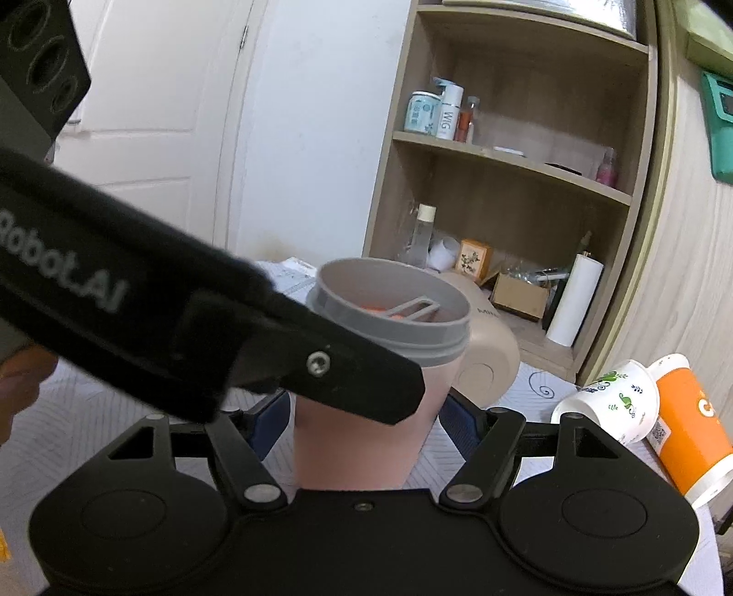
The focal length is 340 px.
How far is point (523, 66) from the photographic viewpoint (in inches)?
23.44

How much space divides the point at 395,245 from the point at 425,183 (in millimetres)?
187

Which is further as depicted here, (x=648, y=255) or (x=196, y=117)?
(x=196, y=117)

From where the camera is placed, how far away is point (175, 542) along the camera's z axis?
38 millimetres

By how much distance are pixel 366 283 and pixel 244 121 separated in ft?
4.364

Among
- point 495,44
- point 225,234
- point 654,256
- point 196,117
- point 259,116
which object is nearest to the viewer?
point 654,256

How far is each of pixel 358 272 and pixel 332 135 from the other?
1.060 metres

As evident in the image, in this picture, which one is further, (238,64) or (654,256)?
(238,64)

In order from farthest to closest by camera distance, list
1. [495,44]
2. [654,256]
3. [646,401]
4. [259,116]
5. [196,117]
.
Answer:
1. [259,116]
2. [196,117]
3. [495,44]
4. [654,256]
5. [646,401]

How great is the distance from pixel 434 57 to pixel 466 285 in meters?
0.643

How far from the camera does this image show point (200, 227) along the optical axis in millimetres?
1190

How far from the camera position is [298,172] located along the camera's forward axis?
1115mm

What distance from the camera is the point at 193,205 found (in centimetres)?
112.2

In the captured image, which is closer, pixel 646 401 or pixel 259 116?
pixel 646 401

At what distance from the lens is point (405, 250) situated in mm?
801

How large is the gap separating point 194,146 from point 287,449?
1.227 meters

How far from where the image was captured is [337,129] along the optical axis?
0.995m

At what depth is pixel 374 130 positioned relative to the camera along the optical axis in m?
0.940

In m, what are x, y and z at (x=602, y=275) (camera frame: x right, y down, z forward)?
(0.442, -0.077, 0.516)

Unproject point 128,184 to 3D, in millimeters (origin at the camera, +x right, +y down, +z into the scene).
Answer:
(-785, -440, 864)

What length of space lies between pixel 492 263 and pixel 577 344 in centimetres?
33.0

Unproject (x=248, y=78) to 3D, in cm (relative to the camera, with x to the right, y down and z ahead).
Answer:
(-45.4, -93.1, 102.9)

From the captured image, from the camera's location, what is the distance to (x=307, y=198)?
1134 millimetres
